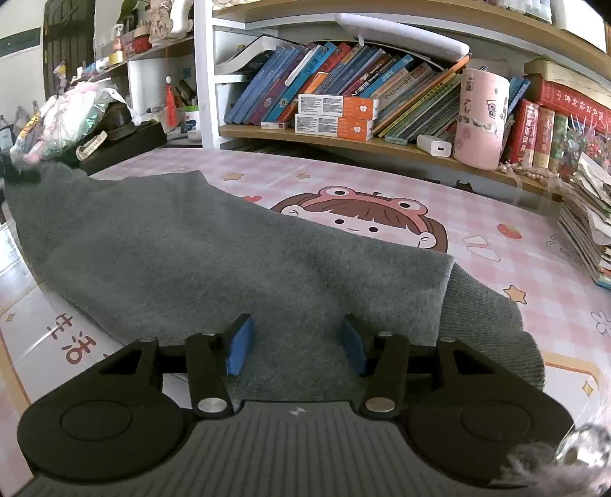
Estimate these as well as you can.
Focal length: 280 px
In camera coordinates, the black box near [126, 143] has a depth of twenty-three inches.
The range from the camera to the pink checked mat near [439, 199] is fourteen inches.
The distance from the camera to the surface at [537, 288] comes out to eight inches.
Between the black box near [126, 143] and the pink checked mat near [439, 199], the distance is twenty-seven inches.
